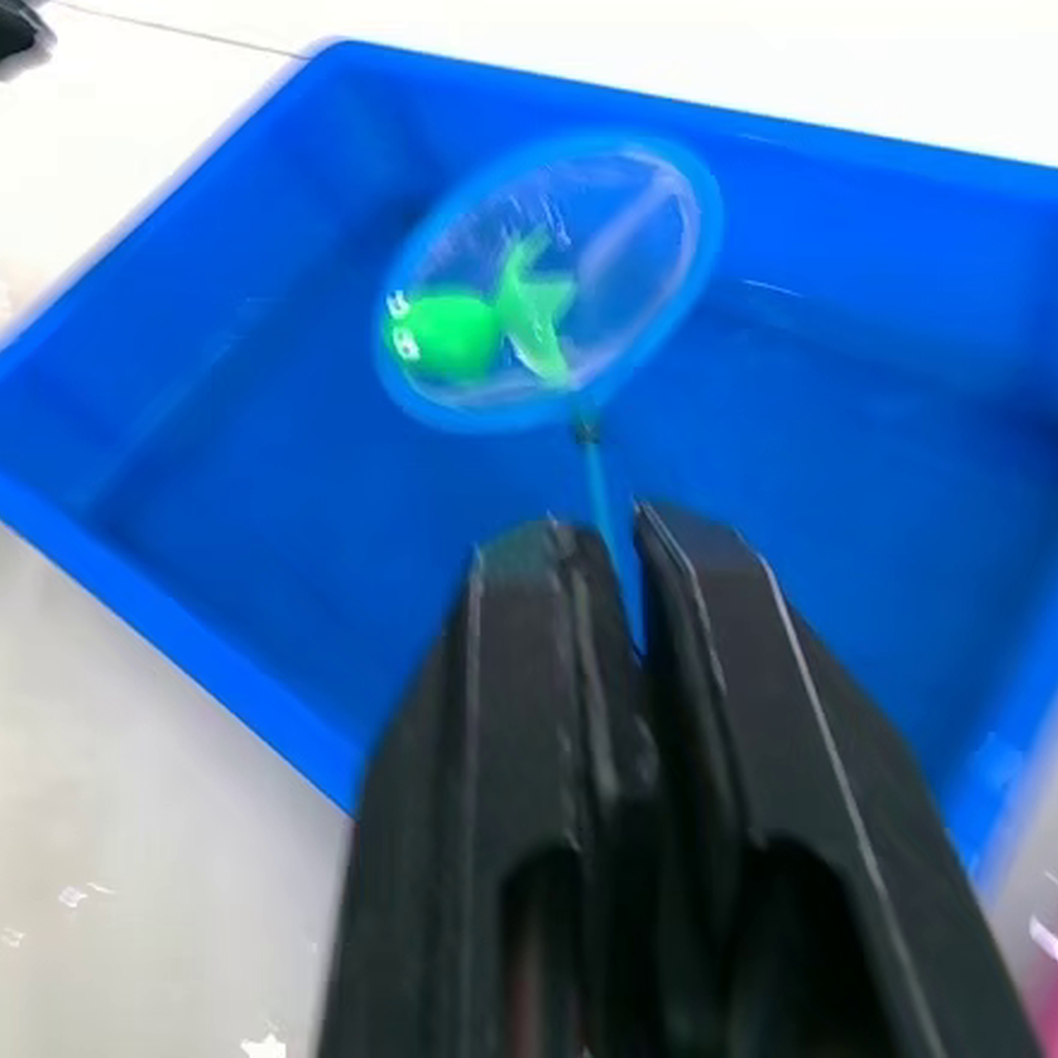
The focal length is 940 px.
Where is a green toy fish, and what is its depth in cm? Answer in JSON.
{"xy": [447, 337], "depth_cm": 19.0}
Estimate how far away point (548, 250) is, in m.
0.20
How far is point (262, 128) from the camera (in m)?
0.33
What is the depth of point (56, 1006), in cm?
26.0
